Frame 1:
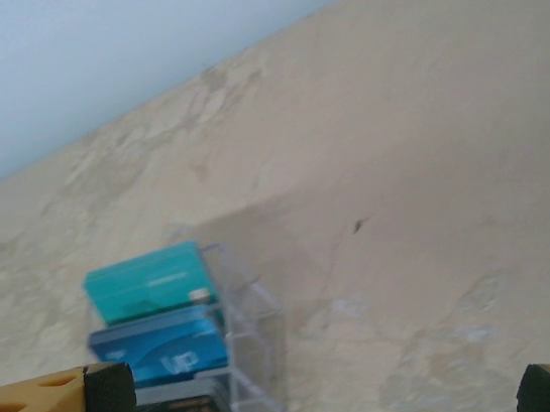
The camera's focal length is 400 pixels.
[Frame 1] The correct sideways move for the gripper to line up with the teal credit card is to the left.
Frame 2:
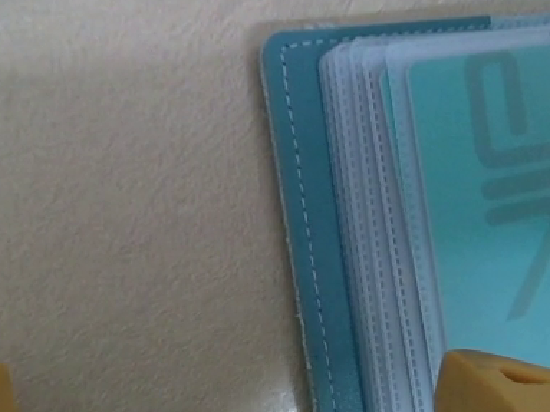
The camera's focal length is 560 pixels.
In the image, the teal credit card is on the right.
